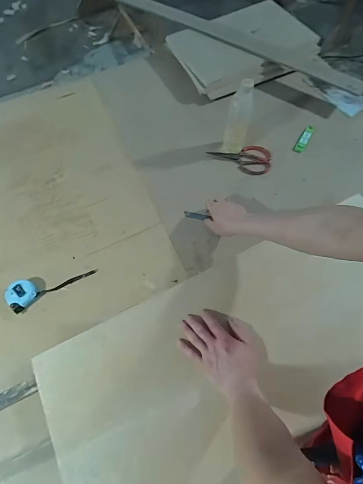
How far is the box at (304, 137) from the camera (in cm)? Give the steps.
Endpoints: (311, 126), (296, 152)
Real size: about 9.0 cm
Apparent size = sqrt((311 - 296)^2 + (152 - 126)^2) = 30 px
Focal length: about 300 px
Distance from the camera = focal length * real size / apparent size = 300 * 9.0 / 30 = 90.0 cm
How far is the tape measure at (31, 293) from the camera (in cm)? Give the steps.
Endpoints: (14, 313), (96, 269)
Real size: about 22.5 cm
Apparent size = sqrt((96 - 14)^2 + (313 - 269)^2) = 93 px
Distance from the camera = focal length * real size / apparent size = 300 * 22.5 / 93 = 72.6 cm
